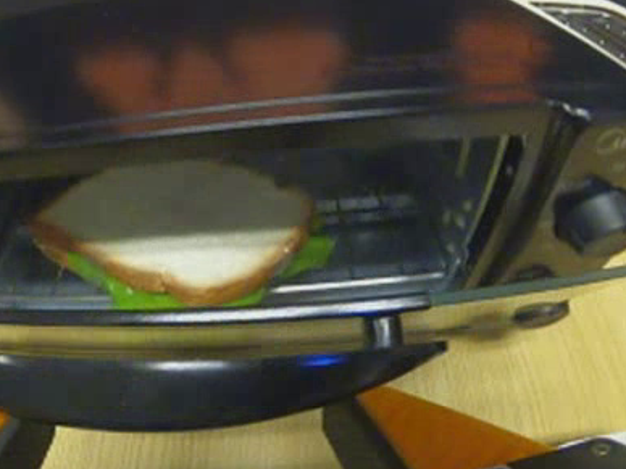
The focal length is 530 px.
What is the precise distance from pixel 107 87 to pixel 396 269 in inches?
7.24

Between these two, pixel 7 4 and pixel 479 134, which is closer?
pixel 479 134

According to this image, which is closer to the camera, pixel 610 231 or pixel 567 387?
pixel 610 231

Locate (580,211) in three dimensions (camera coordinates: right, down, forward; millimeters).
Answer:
(102, -8, 182)

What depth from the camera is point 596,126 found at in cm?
15.4

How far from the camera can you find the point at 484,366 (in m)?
0.28

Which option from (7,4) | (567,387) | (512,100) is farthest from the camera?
(7,4)

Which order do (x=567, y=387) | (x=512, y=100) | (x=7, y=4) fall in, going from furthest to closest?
1. (x=7, y=4)
2. (x=567, y=387)
3. (x=512, y=100)

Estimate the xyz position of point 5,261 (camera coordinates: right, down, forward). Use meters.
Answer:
(-0.191, 0.022, 0.291)

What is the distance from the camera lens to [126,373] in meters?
0.09

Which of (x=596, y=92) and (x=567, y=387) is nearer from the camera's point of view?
(x=596, y=92)

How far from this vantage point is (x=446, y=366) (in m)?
0.28

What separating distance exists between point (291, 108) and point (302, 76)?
28mm

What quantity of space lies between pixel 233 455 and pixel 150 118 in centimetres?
19.6

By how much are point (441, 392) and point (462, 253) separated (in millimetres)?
89

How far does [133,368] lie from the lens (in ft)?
0.29

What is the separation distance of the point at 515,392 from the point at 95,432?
233 millimetres

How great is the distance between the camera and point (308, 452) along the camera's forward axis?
252 millimetres

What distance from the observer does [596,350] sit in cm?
28.1

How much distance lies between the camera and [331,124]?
0.539 feet

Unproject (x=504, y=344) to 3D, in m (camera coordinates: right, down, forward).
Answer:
(0.114, 0.072, 0.290)

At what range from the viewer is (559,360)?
0.28m

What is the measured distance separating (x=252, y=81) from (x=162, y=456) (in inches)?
8.54
